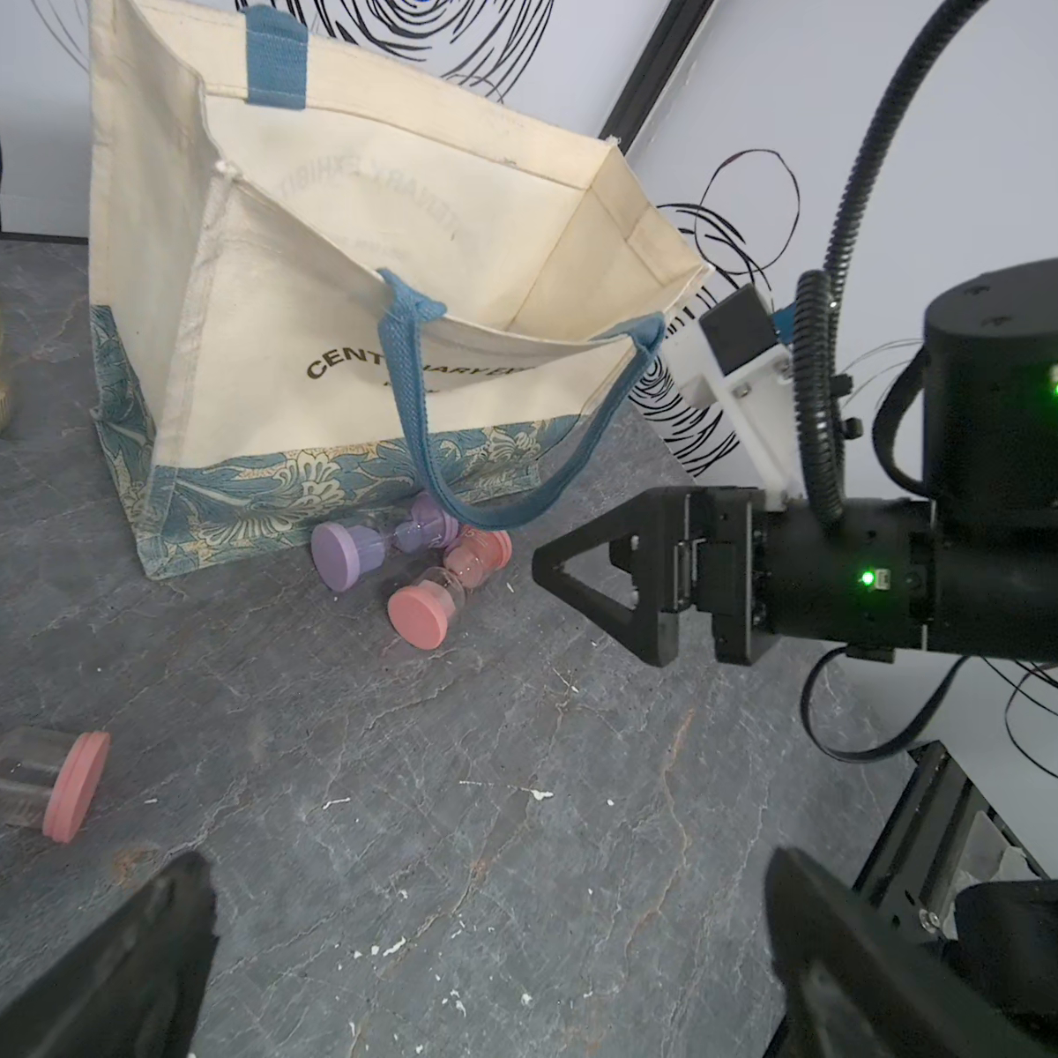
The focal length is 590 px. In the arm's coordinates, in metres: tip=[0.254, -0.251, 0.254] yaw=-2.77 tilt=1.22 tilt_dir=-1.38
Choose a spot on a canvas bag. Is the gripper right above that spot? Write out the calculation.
Canvas bag: pixel (436, 332)
Going straight down, the gripper lands at: (232, 1000)
Gap right in the image ≈ 0.000 m
Gap up in the image ≈ 0.220 m
Image right, in the arm's axes = (cos(yaw), sin(yaw)) = (cos(-2.77), sin(-2.77)) = (-0.932, -0.363)
Image up, in the arm's axes = (-sin(yaw), cos(yaw)) = (0.363, -0.932)
Move = gap right · image right + gap up · image up = 0.000 · (-0.932, -0.363) + 0.220 · (0.363, -0.932) = (0.080, -0.205) m
New position = tip + move = (0.254, -0.251) + (0.080, -0.205) = (0.334, -0.456) m
Length of the move = √(0.080² + (-0.205)²) = 0.220 m
Lined up (within 0.02 m)? 0.220 ≥ 0.02, so no
